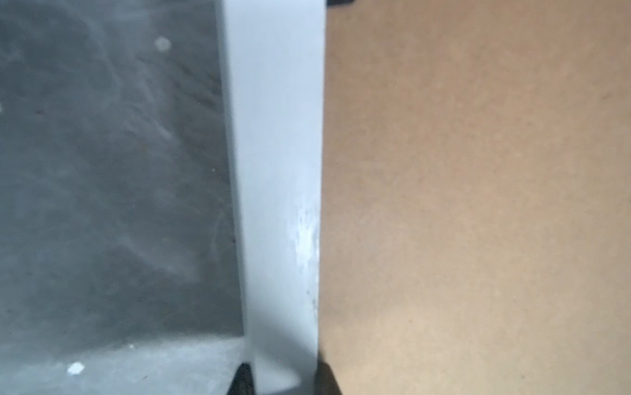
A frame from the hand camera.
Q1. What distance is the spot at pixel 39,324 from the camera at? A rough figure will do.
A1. 3 inches, roughly.

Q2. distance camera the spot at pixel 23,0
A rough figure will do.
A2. 2 inches, roughly.

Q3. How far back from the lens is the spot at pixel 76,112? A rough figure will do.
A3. Approximately 3 inches.

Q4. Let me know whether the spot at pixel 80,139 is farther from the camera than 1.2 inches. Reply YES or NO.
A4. YES.

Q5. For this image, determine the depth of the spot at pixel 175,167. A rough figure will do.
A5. About 3 inches from the camera.

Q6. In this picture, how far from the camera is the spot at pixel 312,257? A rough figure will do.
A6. The camera is 3 inches from the spot at pixel 312,257.

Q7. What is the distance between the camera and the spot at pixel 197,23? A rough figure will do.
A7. 3 inches.

